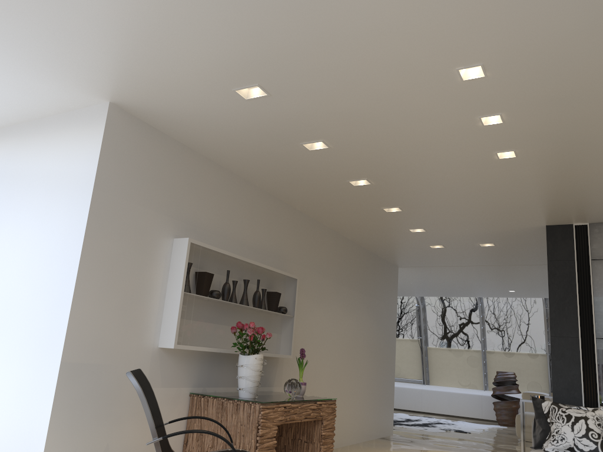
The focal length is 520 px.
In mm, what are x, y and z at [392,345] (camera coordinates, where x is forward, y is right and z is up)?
(9115, 1588, -2081)

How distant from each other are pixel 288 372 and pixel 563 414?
287 cm

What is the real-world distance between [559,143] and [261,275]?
298 cm

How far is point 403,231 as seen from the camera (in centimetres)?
709

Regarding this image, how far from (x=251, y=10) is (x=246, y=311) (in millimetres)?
3061

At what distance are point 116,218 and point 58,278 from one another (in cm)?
60

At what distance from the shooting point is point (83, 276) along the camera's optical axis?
3710mm

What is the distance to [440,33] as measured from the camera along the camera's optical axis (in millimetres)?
2870

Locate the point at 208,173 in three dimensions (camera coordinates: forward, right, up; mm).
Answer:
(4982, -890, 503)

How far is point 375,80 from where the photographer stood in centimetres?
340

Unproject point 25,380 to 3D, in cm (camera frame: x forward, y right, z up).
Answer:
(364, -193, -108)

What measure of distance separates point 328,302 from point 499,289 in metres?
5.68

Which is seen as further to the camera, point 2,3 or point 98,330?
point 98,330

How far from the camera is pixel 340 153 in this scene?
462cm

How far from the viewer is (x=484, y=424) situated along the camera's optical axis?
39.8 feet

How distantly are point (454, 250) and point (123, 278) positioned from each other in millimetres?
5374

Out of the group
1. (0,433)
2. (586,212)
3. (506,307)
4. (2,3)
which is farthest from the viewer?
(506,307)

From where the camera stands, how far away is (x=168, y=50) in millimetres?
3254

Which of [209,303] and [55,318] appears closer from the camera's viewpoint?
[55,318]

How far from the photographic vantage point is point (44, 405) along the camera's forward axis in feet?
11.4

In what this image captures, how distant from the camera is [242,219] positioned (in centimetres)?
542

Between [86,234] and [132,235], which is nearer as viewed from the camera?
[86,234]

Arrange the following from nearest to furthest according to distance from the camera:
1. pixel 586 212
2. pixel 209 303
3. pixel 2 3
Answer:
pixel 2 3, pixel 209 303, pixel 586 212
